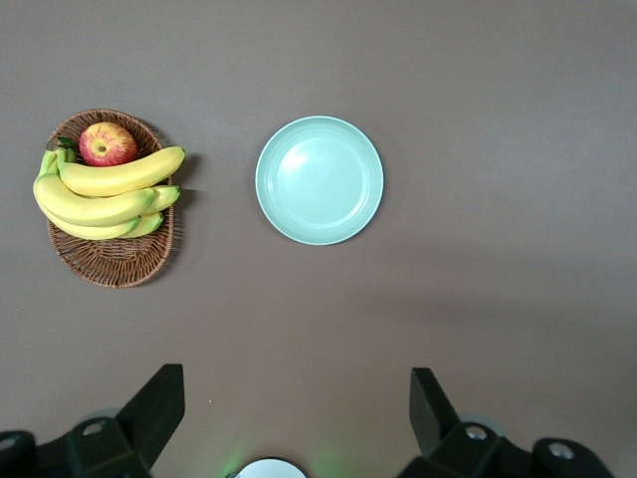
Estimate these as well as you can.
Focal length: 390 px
From where this photo was taken, how far away is pixel <396, 310>? 65.2 cm
How far is pixel <474, 368> from me, looking through this camera? 66.6 cm
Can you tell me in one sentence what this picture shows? A wicker basket holding bananas and an apple sits to the left of an empty mint-green plate on a grey surface, with black gripper parts along the bottom edge.
From the camera's point of view, is the red-yellow apple near <107, 145> more than 90 cm away? Yes or no? no
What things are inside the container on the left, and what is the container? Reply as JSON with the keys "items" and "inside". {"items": ["bananas", "apple"], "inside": "wicker basket"}
I'd like the distance from the camera to the brown wicker basket near <109, 261>. 64.0 cm
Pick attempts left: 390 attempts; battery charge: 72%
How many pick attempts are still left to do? There are 390 attempts left.
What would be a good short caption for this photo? A basket of fruit beside an empty plate, seen from above.
